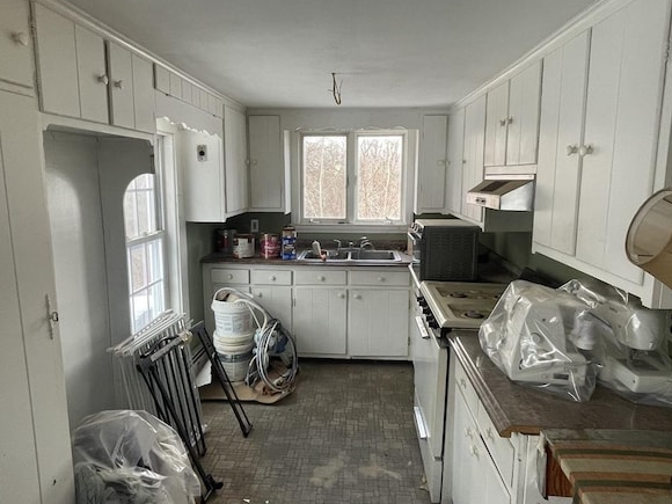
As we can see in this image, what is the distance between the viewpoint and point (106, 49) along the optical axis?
174 centimetres

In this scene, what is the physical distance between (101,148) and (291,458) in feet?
6.60

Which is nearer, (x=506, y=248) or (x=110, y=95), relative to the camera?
(x=110, y=95)

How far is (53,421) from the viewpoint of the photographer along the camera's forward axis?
1536 millimetres

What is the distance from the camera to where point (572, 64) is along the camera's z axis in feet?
5.27

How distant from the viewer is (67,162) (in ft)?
6.62

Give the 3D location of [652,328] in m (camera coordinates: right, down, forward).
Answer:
(0.98, 0.24, 1.33)

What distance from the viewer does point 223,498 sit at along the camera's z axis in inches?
87.4

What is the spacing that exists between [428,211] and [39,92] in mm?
2989

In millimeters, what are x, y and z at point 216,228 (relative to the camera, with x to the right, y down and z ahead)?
(-1096, -213, 3919)

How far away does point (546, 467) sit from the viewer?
1.16m

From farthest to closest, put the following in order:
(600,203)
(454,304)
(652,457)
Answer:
1. (454,304)
2. (600,203)
3. (652,457)

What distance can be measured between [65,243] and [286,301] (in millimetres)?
1909

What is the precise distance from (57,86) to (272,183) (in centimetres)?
242

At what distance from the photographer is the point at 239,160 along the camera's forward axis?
142 inches

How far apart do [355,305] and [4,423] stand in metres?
2.62

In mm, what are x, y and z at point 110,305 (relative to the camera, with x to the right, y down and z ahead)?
(-1258, 297, 2397)

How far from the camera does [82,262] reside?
2.16 meters

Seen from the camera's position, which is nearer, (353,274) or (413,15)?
(413,15)

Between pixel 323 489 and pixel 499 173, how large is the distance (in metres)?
1.95

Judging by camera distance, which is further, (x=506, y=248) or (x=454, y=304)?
(x=506, y=248)

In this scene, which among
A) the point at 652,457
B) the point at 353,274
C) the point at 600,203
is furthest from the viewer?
the point at 353,274

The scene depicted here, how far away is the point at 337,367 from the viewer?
12.2ft
